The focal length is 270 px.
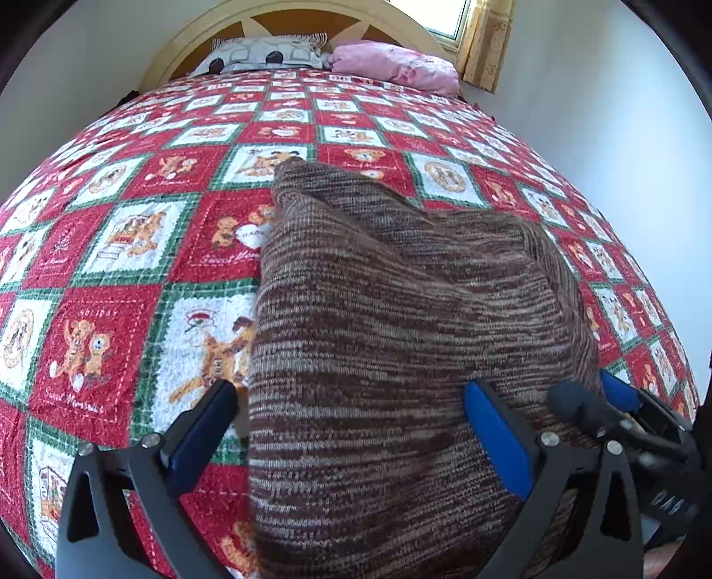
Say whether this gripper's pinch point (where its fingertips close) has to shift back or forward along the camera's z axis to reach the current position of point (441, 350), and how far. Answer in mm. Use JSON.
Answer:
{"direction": "back", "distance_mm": 27}

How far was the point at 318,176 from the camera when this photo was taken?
0.475ft

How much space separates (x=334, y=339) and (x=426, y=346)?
38 mm

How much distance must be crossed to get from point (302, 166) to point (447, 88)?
3.870 ft

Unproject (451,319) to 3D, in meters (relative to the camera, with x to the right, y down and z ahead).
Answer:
(0.045, 0.007, 0.112)

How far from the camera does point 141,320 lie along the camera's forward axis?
11.7cm

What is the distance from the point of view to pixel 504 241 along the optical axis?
5.88 inches

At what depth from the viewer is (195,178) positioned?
7.75 inches

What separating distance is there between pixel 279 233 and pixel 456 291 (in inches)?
3.40

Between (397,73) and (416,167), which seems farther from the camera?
(397,73)

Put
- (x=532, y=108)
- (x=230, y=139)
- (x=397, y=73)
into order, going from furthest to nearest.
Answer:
(x=532, y=108) → (x=397, y=73) → (x=230, y=139)

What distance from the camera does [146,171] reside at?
0.646ft

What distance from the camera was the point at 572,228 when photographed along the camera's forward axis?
0.299 metres

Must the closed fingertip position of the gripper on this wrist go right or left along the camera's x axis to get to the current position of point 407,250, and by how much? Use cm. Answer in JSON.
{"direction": "right", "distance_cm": 3.0}

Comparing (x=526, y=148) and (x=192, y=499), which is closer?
(x=192, y=499)

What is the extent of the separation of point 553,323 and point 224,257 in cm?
19.4

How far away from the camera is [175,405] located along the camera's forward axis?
9.6 cm

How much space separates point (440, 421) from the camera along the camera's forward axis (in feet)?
0.298

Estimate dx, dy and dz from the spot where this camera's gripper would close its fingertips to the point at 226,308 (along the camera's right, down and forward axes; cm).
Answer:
(-6.2, -3.2, 0.0)

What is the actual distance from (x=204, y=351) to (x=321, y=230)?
78 millimetres

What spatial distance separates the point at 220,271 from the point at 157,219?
85 millimetres

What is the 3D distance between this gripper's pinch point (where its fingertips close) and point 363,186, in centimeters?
10.2

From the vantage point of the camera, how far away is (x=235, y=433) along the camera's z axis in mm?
97

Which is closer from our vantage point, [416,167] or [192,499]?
[192,499]

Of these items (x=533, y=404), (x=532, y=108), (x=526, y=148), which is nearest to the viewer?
(x=533, y=404)

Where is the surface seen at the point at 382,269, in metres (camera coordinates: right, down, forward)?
(0.014, -0.014, 0.110)

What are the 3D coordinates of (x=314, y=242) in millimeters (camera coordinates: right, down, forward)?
(-13, -24, 105)
